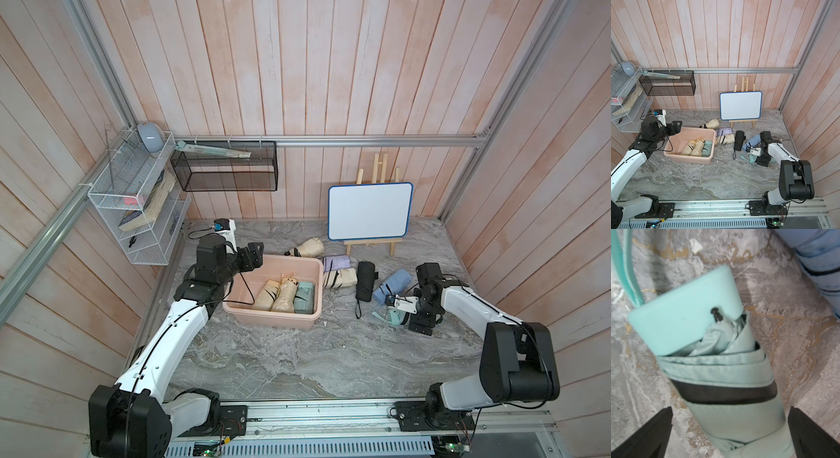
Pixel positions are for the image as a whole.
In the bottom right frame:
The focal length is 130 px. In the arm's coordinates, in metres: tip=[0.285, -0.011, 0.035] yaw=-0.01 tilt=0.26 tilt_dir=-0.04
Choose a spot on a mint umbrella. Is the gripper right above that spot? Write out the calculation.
Mint umbrella: at (724, 367)
Where the gripper would land: (732, 414)
Error right in the picture ~ -0.006 m
Error up in the picture ~ 0.050 m
Picture right, in the arm's axes = (cos(yaw), sin(yaw)) = (cos(-0.01), sin(-0.01)) = (1.000, -0.010)
Picture up, in the arm's axes = (-sin(yaw), cos(yaw)) = (0.010, 1.000)
Move = error right * picture right + error up * picture up = -0.006 * (1.000, -0.010) + 0.050 * (0.010, 1.000) = (-0.005, 0.050) m
Target = tip + move = (0.285, -0.011) + (-0.005, 0.050) = (0.280, 0.039) m
Length of the move = sqrt((-0.005)**2 + 0.050**2) = 0.050 m
Lined up (within 0.02 m)? 0.050 >= 0.02, so no
